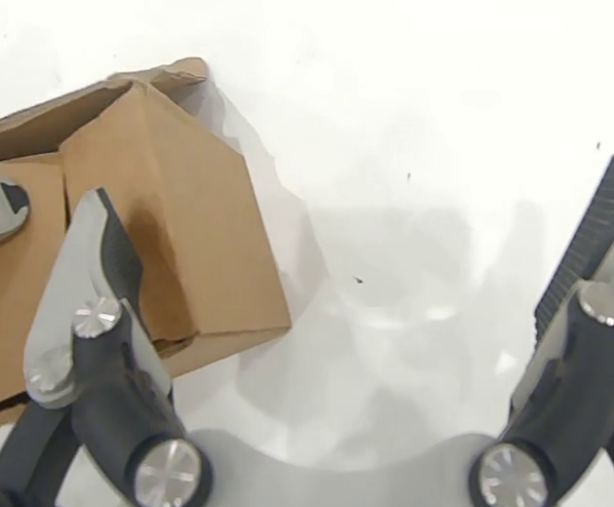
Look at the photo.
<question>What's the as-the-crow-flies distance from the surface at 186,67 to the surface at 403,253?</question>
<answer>Approximately 0.131 meters.</answer>
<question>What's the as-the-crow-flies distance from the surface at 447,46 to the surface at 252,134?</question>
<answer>Approximately 0.098 meters.</answer>
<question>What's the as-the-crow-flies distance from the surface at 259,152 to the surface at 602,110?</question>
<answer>Approximately 0.146 meters.</answer>
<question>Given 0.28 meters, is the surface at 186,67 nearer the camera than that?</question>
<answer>yep</answer>
